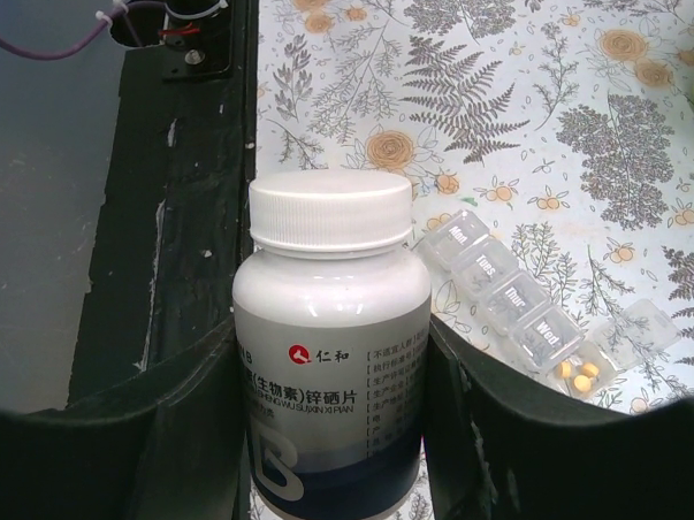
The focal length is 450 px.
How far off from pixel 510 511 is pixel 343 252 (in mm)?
54

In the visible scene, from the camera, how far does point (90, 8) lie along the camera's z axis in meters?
0.492

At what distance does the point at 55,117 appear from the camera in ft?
1.391

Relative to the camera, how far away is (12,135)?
1.374ft

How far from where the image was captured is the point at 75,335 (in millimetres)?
328

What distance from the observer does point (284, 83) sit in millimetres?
419

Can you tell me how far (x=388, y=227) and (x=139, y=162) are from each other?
359 mm

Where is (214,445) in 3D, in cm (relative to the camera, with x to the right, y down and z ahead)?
(-2.9, 4.0, 9.7)

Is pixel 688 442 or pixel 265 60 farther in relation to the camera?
pixel 265 60

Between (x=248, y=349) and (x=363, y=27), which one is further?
(x=363, y=27)

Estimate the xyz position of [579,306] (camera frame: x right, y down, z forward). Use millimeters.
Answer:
(158, 32, 308)

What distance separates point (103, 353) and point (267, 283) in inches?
10.93

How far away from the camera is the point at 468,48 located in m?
0.418

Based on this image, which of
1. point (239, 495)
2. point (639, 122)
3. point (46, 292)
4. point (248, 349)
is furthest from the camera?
point (639, 122)

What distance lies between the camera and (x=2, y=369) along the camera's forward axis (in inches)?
12.65

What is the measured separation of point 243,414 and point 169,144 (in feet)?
1.111

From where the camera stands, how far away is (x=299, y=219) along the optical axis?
0.308ft

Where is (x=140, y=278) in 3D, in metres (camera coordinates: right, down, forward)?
(-0.158, 0.015, 0.343)

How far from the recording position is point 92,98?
0.431 metres

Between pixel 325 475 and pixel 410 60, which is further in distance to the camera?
pixel 410 60

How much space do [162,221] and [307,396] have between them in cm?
30.6

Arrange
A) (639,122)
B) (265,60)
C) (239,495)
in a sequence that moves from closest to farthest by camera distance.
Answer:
(239,495)
(639,122)
(265,60)

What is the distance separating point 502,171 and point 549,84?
105 mm
